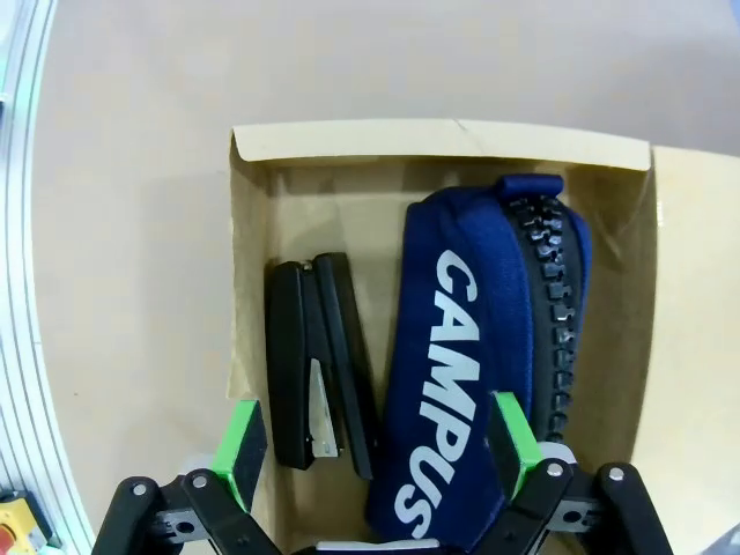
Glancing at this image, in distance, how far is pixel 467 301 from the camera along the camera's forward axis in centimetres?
15.8

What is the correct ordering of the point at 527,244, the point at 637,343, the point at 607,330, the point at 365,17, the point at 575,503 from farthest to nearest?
the point at 365,17, the point at 607,330, the point at 637,343, the point at 527,244, the point at 575,503

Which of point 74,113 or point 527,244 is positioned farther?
point 74,113

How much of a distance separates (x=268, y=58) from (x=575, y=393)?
0.910 ft

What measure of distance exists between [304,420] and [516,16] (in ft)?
0.93

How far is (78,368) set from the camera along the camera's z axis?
0.23 metres

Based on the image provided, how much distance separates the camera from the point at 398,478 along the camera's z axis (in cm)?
19.5

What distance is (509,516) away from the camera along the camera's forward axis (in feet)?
0.26

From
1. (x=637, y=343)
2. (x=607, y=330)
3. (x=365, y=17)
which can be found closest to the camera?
(x=637, y=343)

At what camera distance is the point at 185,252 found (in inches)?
9.10

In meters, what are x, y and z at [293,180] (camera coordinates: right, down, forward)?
(-0.044, -0.061, 0.229)

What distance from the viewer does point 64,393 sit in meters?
0.23

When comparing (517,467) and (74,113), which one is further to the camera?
(74,113)

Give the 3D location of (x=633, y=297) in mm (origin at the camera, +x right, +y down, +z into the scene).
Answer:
(128, 5, 177)

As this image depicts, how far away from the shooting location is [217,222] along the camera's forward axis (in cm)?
23.0

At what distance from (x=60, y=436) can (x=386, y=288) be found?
10.61 inches

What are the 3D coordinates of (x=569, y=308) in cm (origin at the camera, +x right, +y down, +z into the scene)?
(7.0, 0.7, 13.7)

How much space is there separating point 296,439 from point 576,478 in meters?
0.17

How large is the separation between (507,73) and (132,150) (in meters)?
0.24

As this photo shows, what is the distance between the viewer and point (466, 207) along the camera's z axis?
16.0 cm

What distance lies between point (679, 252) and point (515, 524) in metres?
0.15

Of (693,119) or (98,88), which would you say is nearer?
(98,88)

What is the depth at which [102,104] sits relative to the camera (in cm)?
21.7
